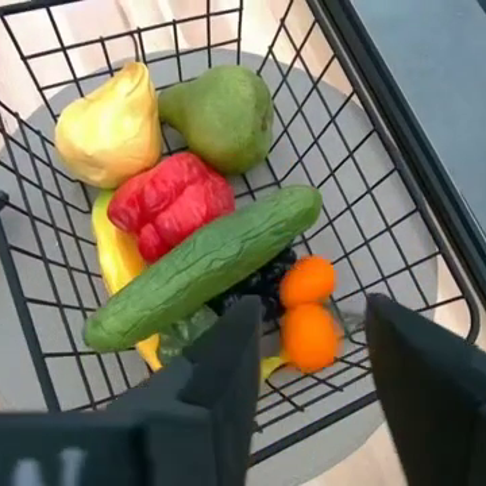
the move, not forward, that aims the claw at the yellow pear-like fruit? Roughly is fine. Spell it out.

Left by twelve centimetres and up by three centimetres

